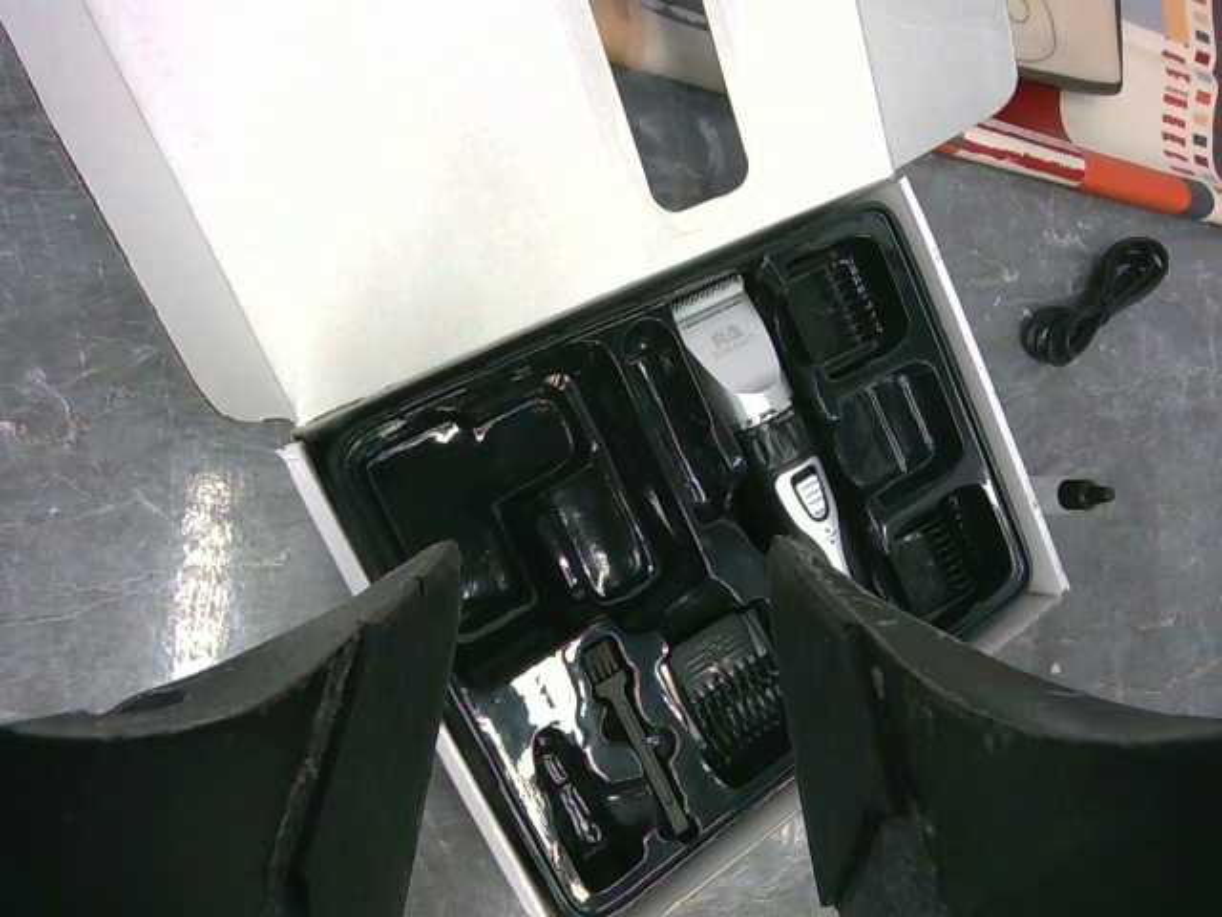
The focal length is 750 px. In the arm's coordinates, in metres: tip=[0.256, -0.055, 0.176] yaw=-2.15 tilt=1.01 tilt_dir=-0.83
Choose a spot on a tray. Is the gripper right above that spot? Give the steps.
Tray: at (438, 478)
Spot straight below the gripper: (473, 539)
Offset right in the image ~ -0.014 m
Offset up in the image ~ 0.024 m
Image right, in the arm's axes = (cos(yaw), sin(yaw)) = (cos(-2.15), sin(-2.15)) = (-0.547, -0.837)
Image up, in the arm's axes = (-sin(yaw), cos(yaw)) = (0.837, -0.547)
Move = offset right * image right + offset up * image up = -0.014 * (-0.547, -0.837) + 0.024 * (0.837, -0.547) = (0.028, -0.001) m
Target = tip + move = (0.256, -0.055) + (0.028, -0.001) = (0.284, -0.056) m
Distance to move = sqrt(0.028**2 + (-0.001)**2) = 0.028 m
Lined up (within 0.02 m)? 0.028 >= 0.02, so no
